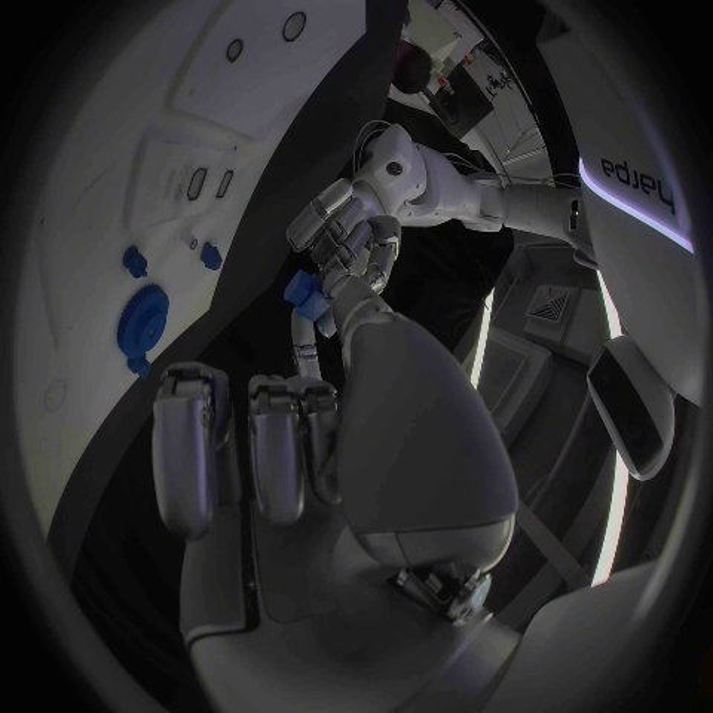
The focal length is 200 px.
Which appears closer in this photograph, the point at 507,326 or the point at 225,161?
the point at 225,161

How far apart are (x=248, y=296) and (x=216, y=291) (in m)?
0.252

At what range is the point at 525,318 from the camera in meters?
2.129

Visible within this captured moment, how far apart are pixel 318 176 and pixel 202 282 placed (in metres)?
0.331

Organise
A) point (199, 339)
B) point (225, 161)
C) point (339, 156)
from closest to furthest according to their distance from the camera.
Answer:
1. point (225, 161)
2. point (199, 339)
3. point (339, 156)

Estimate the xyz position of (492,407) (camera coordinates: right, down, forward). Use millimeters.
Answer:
(1720, 504, 2042)

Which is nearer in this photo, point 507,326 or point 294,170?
point 294,170

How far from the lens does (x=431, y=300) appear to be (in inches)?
45.30

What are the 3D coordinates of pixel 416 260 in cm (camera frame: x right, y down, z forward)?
(37.9, -43.7, 106.1)

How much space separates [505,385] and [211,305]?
9.101 feet

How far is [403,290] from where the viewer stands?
1.090 m

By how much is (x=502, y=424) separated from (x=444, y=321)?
156.6 cm

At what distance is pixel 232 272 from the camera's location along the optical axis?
1.009ft

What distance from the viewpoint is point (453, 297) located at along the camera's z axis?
1182 millimetres

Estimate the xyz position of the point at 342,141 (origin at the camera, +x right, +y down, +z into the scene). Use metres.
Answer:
(-0.018, -0.377, 0.343)

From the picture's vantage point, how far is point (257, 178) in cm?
19.1

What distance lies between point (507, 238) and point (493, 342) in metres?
1.540

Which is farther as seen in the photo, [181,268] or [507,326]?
[507,326]

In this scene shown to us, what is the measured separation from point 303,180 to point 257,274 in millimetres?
228

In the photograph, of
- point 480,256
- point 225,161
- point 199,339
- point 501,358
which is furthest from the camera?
point 501,358

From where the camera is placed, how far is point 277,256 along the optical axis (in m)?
0.544

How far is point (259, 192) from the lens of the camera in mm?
218

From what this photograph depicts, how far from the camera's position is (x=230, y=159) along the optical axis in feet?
0.398
